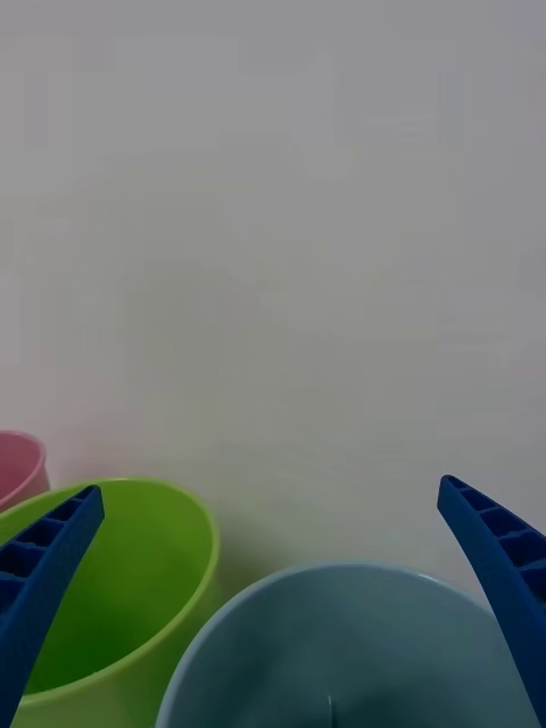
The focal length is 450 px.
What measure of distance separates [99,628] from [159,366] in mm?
212

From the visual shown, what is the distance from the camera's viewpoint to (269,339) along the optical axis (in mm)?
320

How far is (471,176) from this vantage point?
24.7 centimetres

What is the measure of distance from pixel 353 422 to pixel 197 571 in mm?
154

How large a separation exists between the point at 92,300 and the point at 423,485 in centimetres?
30.4

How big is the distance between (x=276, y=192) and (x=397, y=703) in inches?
12.45

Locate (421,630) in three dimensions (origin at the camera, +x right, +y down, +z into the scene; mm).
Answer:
(82, 141, 237)

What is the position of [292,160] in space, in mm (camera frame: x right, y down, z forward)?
(15, -130, 281)

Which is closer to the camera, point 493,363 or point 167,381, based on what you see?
point 493,363

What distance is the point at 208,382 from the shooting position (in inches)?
14.01

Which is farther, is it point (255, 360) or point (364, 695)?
point (255, 360)

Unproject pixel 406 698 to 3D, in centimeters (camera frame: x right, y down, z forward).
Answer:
(7.9, 18.8, 25.1)

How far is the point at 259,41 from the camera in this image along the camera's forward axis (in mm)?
277

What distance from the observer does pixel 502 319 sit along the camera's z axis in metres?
0.255

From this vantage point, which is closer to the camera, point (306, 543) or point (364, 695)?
point (364, 695)

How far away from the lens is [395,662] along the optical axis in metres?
0.250

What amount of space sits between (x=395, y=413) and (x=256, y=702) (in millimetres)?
187

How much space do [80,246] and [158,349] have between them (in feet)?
0.361

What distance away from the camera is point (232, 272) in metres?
0.317

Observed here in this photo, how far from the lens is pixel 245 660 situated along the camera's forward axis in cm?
23.3

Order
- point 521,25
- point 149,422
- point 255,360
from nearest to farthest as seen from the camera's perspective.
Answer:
point 521,25 < point 255,360 < point 149,422

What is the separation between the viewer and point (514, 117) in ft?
0.772

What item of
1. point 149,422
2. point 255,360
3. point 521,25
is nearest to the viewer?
point 521,25
